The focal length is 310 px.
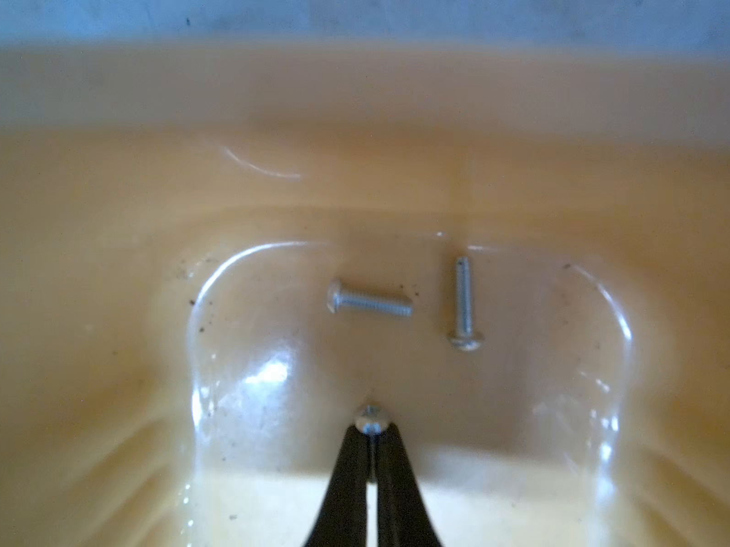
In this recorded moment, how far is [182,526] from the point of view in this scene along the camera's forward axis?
10.2cm

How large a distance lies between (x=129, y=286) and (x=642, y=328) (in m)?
0.147

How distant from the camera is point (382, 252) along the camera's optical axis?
0.088m

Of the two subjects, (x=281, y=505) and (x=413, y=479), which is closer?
(x=413, y=479)

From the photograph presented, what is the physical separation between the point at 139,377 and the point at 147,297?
2.5cm

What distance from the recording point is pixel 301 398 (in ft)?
0.313

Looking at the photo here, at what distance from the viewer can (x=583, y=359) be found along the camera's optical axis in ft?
0.302

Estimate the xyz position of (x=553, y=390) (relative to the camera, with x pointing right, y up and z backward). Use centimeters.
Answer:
(5.6, -3.3, -9.4)

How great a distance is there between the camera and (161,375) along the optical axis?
0.095m

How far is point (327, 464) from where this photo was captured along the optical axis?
9.9 centimetres

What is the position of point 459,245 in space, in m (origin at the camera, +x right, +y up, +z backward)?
(0.026, 0.007, -0.087)

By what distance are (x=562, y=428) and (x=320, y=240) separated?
0.297 ft

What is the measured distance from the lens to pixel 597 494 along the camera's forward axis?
9.9cm

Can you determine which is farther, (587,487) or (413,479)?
(587,487)

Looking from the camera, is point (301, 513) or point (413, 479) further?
point (301, 513)

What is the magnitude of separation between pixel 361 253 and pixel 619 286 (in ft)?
0.237

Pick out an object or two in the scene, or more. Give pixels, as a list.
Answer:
- storage box [103, 213]

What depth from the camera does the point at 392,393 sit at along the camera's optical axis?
9.5 centimetres
